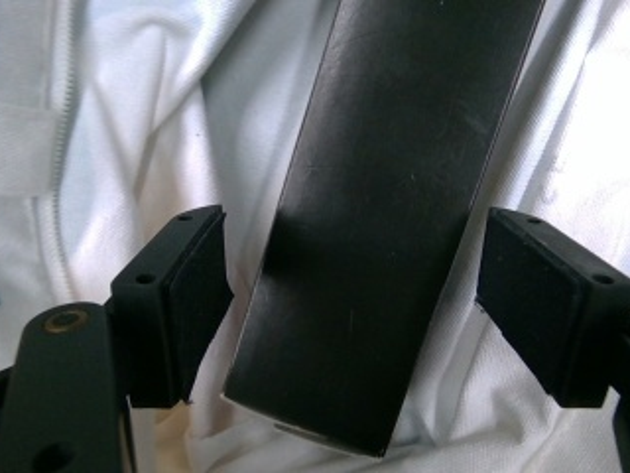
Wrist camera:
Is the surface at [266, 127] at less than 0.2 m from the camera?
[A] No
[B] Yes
B
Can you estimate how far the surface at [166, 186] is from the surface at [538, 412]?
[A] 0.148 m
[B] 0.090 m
A
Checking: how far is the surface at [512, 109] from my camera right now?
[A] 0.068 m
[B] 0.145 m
B
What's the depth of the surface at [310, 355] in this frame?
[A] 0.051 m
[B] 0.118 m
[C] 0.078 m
B
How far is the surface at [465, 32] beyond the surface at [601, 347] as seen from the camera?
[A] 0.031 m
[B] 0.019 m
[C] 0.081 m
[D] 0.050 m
A
